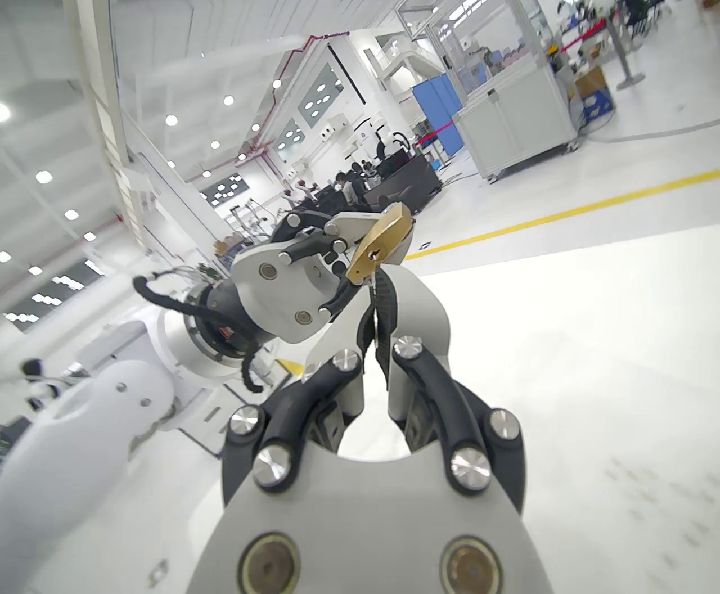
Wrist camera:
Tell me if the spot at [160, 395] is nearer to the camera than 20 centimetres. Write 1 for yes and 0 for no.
0
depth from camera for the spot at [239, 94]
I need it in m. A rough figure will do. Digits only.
5.19
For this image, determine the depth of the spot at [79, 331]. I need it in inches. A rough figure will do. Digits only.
188
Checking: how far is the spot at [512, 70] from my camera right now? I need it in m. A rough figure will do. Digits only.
2.35
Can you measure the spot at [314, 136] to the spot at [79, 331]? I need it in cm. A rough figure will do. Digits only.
650
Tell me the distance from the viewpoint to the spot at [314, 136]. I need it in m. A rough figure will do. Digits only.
6.55
